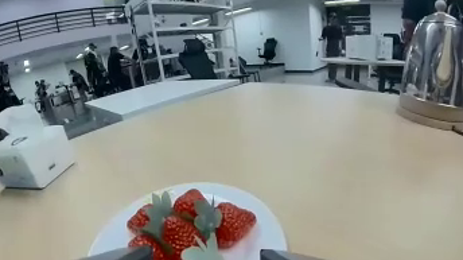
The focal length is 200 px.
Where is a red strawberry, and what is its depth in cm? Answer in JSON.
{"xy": [238, 221], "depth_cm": 14.0}
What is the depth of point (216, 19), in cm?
387.9
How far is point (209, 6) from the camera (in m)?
3.219
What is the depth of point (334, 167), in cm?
21.9
